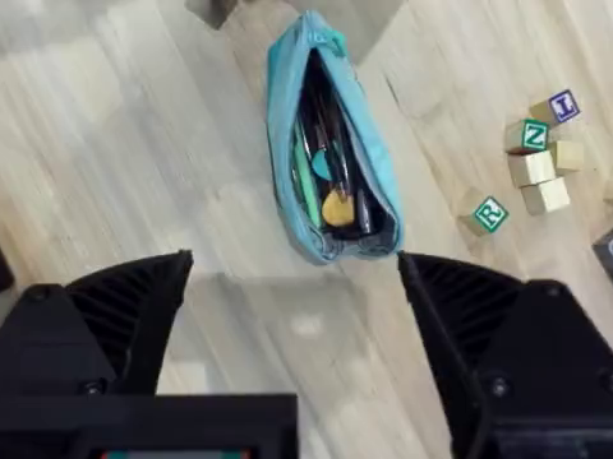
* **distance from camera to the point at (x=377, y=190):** 393 millimetres
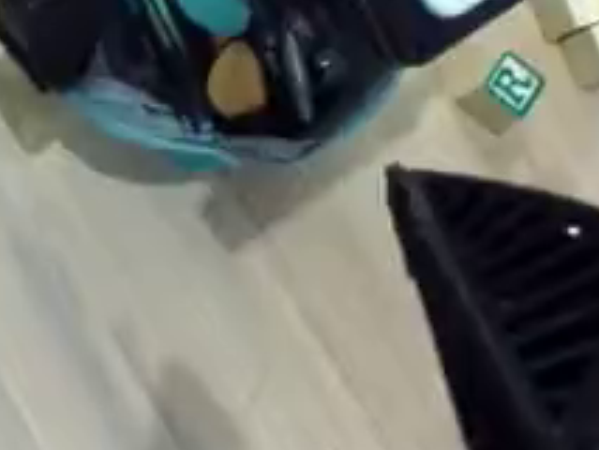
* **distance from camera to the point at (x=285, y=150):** 516 millimetres
